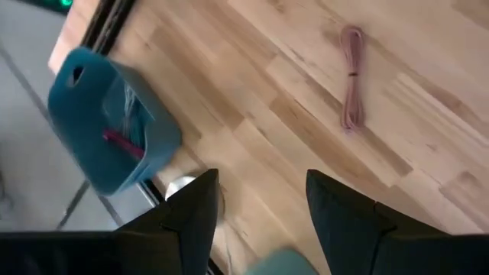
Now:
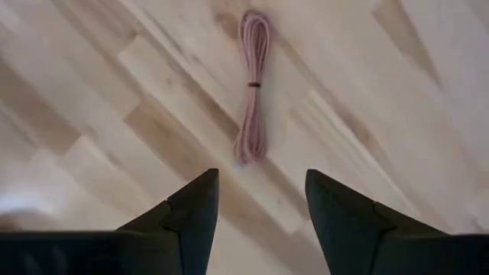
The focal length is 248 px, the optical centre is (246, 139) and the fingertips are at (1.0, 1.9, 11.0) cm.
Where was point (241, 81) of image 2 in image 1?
[344, 74]
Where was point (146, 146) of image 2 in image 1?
[282, 122]
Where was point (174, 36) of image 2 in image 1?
[298, 52]
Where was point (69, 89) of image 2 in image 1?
[239, 91]
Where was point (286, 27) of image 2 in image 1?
[375, 31]
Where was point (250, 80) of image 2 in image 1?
[349, 72]
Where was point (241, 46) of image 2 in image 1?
[342, 51]
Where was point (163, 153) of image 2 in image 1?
[293, 127]
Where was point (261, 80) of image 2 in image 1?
[358, 71]
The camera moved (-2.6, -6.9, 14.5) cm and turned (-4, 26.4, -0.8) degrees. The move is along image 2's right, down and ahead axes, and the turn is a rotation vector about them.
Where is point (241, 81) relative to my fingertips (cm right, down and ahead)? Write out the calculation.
In image 1: (344, 74)
Lens distortion: small, but there's too little parallax to triangulate reliably
Depth by eye ≈ 26.8 cm
Right of the camera = (x − centre x) × depth / focal length = (241 − 246) × 26.8 / 248 = -0.5 cm
Down from the camera = (y − centre y) × depth / focal length = (81 − 139) × 26.8 / 248 = -6.3 cm
Offset = (right, down, depth) − fingertips = (-0.5, -6.3, 26.8) − (1.0, 1.9, 11.0) = (-1.5, -8.2, 15.8) cm
Would closing now pinch that exact spot? no
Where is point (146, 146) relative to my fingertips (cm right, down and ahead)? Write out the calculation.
In image 1: (282, 122)
Lens distortion: small
Corrected for the turn = (282, 122) rotated by (4, -26.4, 0.8) degrees = (165, 103)
Shift in y = 103 − 146 = -43 px
Pixels from centre = 103 − 139 = -36 px
Depth = (focal length × move down − pixels from centre × move ahead) / shift = (248 × (-6.9) − (-36) × 14.5) / (-43) = (-1711.2 − (-522)) / (-43) = -1189.2 / (-43) = 27.7 cm
Right of the camera = (x − centre x) × depth / focal length = (146 − 246) × 27.7 / 248 = -11.2 cm
Down from the camera = (y − centre y) × depth / focal length = (146 − 139) × 27.7 / 248 = 0.8 cm
Offset = (right, down, depth) − fingertips = (-11.2, 0.8, 27.7) − (1.0, 1.9, 11.0) = (-12.2, -1.1, 16.7) cm
Would closing now pinch that exact spot? no
